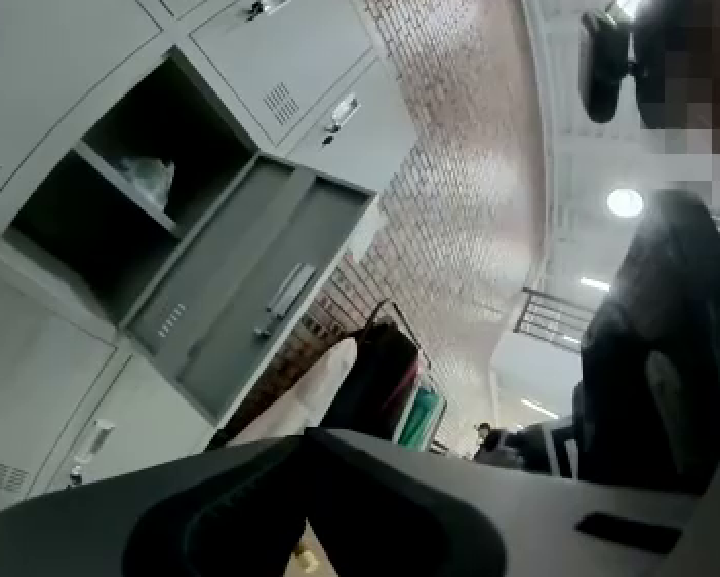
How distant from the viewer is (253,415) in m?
1.26

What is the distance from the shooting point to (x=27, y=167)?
0.26 m

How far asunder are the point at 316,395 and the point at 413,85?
158.2 centimetres

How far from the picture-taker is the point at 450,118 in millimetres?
1840

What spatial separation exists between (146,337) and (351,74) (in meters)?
0.73

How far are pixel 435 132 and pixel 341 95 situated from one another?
4.246 ft

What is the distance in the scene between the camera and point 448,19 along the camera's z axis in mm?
1582

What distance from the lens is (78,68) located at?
10.57 inches

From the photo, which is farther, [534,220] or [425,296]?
[534,220]

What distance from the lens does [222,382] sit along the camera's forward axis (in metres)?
0.39

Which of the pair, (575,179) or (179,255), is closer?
(179,255)

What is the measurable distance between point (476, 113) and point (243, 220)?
2287 mm

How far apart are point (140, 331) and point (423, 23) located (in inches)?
77.66

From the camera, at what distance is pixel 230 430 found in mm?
1152

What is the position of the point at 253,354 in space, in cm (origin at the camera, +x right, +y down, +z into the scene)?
(-14.6, 9.2, 40.5)

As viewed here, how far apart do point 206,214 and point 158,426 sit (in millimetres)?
452

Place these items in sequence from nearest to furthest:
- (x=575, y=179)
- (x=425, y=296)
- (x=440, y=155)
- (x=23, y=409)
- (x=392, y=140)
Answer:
(x=23, y=409) → (x=392, y=140) → (x=440, y=155) → (x=425, y=296) → (x=575, y=179)

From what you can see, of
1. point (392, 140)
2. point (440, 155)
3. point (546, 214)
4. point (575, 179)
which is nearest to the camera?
point (392, 140)

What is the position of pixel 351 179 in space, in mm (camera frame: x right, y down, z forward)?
(-16, -277, 766)

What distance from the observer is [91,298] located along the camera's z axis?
0.45 m

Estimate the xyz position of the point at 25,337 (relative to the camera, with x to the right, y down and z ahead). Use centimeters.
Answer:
(-50.1, 7.9, 30.3)

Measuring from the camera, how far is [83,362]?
1.262 feet

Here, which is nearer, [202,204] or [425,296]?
[202,204]
